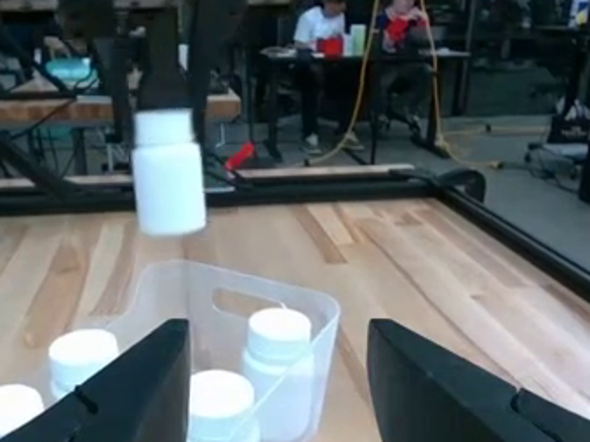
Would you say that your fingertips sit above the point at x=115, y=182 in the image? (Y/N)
N.

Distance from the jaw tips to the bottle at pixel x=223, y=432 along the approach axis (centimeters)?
Looks like 11.2 centimeters.

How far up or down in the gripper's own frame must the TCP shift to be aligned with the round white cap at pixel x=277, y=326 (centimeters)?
The gripper should go 9.3 centimeters down.

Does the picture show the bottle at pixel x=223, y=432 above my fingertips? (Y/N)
N.

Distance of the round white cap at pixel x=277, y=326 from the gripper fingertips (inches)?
My estimate: 8.3 inches.

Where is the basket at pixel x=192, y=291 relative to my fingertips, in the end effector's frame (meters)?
The hand-frame displacement from the fingertips to the basket at pixel x=192, y=291 is 0.042 meters to the left, 0.101 meters down and 0.256 meters forward.

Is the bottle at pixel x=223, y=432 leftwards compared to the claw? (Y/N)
Y

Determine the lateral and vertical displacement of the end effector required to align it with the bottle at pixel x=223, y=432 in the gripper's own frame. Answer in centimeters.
It's 1.7 centimeters to the left and 10.5 centimeters down in the gripper's frame.

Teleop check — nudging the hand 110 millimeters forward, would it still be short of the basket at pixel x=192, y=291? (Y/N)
Y

